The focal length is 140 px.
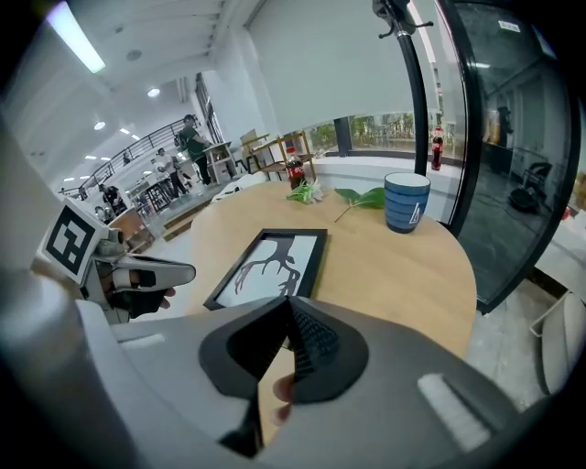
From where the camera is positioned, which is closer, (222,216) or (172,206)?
(222,216)

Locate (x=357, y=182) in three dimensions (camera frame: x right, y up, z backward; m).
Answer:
(0.503, 0.327, -0.947)

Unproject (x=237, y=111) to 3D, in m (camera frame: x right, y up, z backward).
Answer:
(-0.819, 1.801, -1.712)

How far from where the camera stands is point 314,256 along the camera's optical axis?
0.20 metres

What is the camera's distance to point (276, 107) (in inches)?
53.03

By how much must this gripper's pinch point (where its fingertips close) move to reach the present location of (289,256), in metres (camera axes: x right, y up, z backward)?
(0.006, 0.004, -0.120)

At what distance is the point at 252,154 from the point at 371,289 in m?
1.50

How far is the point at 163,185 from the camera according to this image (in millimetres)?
3262

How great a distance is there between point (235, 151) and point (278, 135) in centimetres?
122.3

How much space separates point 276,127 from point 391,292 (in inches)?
76.52

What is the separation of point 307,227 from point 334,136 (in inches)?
55.10

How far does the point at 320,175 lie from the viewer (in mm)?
1217

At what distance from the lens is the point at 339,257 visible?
203 mm

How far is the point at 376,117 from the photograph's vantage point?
0.80 meters

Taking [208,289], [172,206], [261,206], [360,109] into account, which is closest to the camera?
[208,289]

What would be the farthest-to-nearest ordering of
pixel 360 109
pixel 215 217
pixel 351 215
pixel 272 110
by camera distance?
pixel 272 110
pixel 360 109
pixel 215 217
pixel 351 215

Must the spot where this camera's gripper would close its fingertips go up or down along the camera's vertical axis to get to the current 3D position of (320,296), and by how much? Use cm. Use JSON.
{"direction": "down", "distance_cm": 3.4}

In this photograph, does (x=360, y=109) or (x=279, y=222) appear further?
(x=360, y=109)

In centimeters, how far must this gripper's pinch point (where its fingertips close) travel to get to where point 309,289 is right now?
7.1

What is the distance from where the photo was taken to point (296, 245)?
24.2 centimetres

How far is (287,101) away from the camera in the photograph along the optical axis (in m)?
1.18

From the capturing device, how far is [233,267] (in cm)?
23.2

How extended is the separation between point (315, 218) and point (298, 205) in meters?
0.10

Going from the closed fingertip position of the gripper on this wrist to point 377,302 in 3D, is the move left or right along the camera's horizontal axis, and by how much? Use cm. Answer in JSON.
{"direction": "right", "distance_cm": 10.7}

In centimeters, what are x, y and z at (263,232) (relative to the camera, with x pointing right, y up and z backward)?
(-5.9, -1.2, -29.9)

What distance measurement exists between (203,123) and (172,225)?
17.261ft

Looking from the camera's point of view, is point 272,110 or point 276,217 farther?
point 272,110
